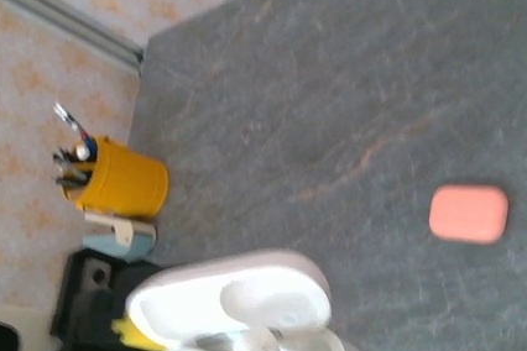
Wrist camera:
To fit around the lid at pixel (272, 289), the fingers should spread 2.0 cm.
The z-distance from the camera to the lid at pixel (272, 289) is 12.2 cm.
